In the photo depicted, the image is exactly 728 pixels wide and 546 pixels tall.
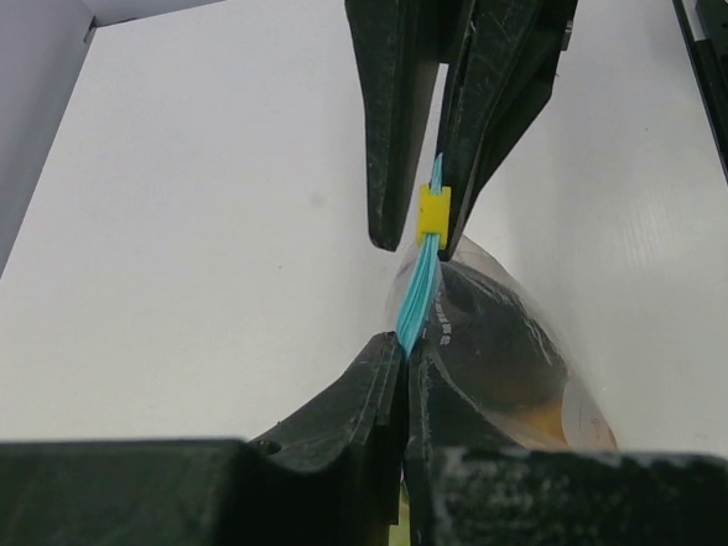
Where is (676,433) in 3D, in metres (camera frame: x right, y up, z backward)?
(0.208, -0.107, -0.332)

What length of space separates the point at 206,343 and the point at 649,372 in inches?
14.13

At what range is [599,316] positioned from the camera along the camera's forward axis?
38.3 centimetres

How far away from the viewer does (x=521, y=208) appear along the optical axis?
444mm

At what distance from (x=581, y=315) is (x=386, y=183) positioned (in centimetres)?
28.7

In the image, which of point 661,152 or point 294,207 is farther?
point 294,207

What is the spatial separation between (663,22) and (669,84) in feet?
0.260

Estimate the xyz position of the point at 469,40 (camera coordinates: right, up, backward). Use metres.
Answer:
(0.027, 0.059, -0.136)

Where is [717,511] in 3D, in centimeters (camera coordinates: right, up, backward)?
(2.0, -1.4, -2.8)

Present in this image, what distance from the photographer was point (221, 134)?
1.961 feet

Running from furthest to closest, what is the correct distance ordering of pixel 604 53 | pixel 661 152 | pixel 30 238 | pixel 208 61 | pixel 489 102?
pixel 208 61, pixel 30 238, pixel 604 53, pixel 661 152, pixel 489 102

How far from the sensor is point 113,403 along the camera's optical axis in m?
0.483

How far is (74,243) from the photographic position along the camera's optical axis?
58.9 cm

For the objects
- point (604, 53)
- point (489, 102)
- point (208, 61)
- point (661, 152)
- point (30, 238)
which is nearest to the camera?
point (489, 102)

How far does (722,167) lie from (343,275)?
326 millimetres

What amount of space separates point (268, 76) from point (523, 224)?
0.350 meters

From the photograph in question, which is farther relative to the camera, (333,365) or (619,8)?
(619,8)

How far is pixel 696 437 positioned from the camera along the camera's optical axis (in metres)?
0.328

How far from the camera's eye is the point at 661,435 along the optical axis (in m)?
0.335

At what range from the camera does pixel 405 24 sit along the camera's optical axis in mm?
140

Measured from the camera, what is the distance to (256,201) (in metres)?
0.539

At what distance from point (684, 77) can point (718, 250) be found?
0.582 ft
